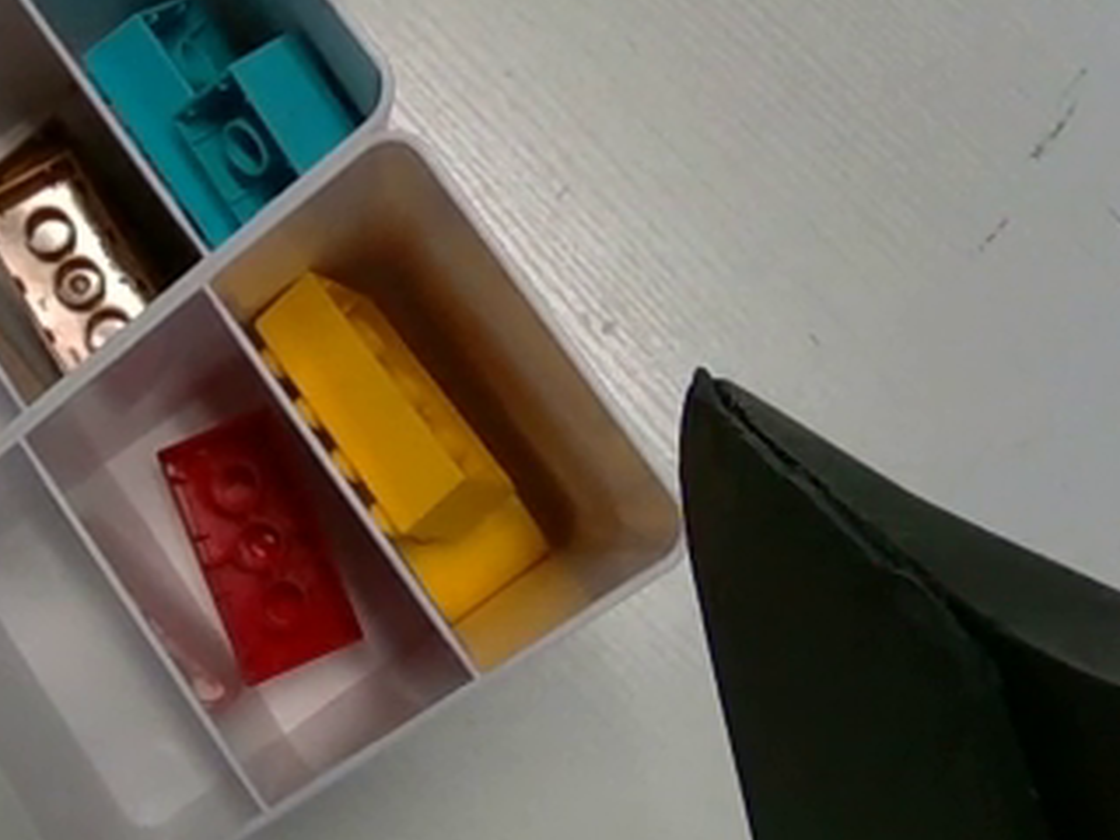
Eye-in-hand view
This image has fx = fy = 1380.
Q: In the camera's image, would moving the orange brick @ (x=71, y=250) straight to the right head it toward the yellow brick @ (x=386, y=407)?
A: Yes.
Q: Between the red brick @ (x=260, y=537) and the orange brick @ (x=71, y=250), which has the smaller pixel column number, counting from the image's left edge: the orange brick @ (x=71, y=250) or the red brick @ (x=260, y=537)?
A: The orange brick.
